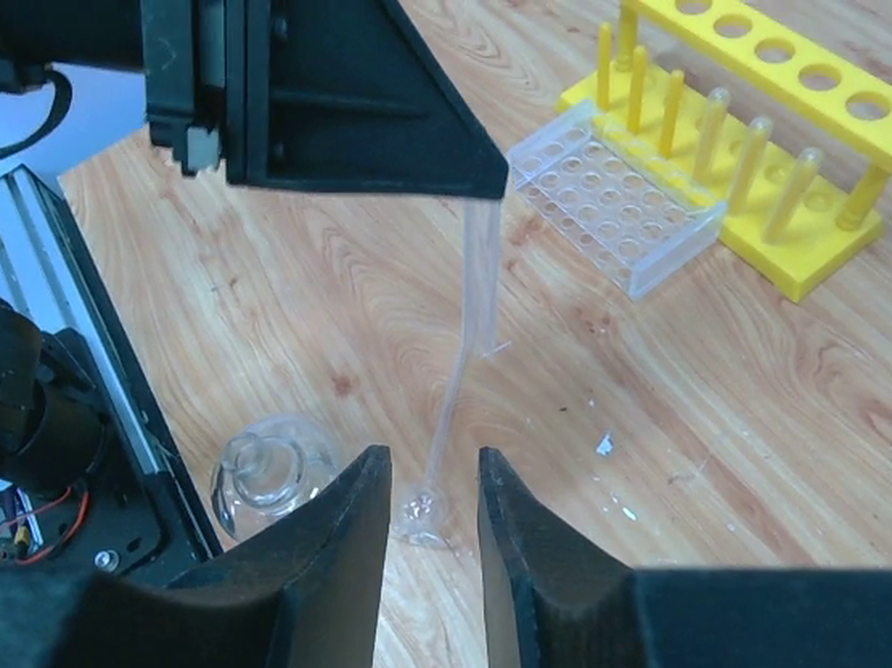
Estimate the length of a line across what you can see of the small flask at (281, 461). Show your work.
True size ≈ 7.3 cm
Endpoints: (213, 506), (326, 433)
Apparent size = sqrt((326 - 213)^2 + (506 - 433)^2) = 135 px
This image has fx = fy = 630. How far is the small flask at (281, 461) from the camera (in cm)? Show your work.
Distance = focal length * true size / apparent size = 630 * 7.3 / 135 = 34.1 cm
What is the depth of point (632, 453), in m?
0.366
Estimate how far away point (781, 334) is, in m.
0.381
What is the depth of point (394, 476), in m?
0.384
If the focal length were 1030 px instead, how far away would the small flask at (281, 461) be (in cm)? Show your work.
Distance = focal length * true size / apparent size = 1030 * 7.3 / 135 = 55.7 cm
